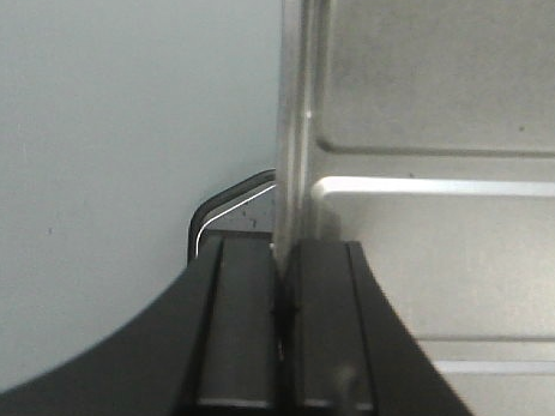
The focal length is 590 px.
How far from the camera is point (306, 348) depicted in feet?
0.287

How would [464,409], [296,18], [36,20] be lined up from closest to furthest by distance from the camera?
[464,409]
[296,18]
[36,20]

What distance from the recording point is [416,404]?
2.95 inches

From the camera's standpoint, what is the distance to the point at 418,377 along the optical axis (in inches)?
3.16

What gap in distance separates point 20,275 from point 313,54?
0.993 metres

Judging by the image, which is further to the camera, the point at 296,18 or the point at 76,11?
the point at 76,11

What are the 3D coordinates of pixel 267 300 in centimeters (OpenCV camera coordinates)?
(-0.2, 1.6, 10.3)

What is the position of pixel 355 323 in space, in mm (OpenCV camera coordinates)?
(12, 18, 93)

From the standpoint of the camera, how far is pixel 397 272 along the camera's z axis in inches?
5.53

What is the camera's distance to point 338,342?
8.8 cm

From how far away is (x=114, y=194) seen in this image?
966 mm

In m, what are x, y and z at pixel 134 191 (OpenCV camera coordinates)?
(-0.235, -0.028, 0.969)

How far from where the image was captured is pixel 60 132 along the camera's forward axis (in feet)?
2.949

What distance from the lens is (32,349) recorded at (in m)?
1.145

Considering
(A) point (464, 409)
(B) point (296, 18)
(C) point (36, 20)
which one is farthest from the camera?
(C) point (36, 20)

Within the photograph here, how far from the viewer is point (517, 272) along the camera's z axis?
143 millimetres

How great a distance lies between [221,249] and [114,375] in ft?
0.150

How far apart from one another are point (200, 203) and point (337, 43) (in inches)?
38.45

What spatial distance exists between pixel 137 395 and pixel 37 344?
1126 mm

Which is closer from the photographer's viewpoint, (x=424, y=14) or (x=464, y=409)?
(x=464, y=409)

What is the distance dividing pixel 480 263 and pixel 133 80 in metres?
0.794

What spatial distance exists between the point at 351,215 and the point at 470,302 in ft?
0.126

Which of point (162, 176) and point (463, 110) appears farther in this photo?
point (162, 176)
